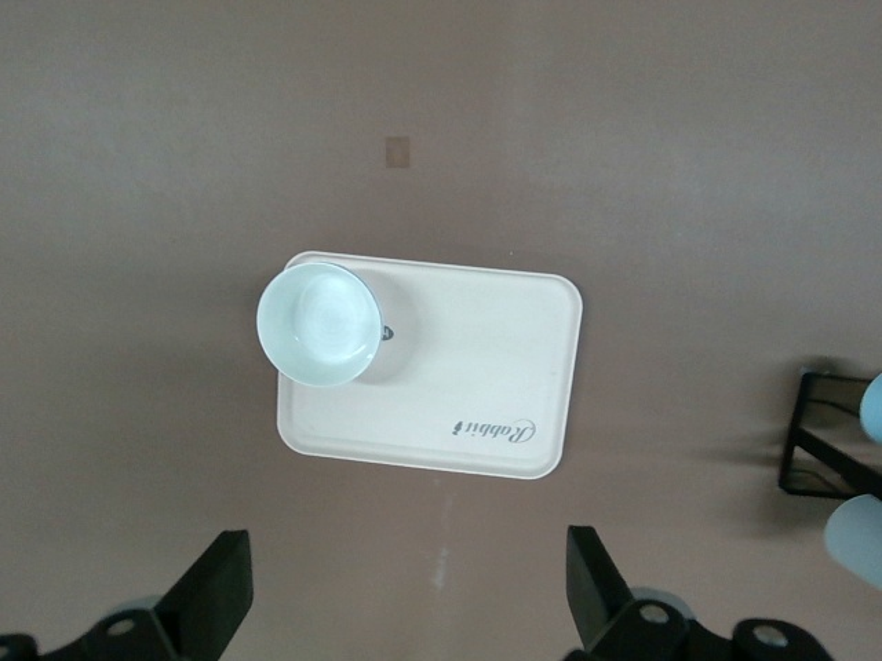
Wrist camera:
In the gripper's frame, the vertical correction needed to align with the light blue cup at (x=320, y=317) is 1.9 inches up.
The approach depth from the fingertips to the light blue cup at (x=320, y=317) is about 15.4 inches.
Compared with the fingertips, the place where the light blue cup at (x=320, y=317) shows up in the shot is higher.
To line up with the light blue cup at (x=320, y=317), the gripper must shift left.
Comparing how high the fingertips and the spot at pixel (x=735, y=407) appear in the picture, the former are lower.
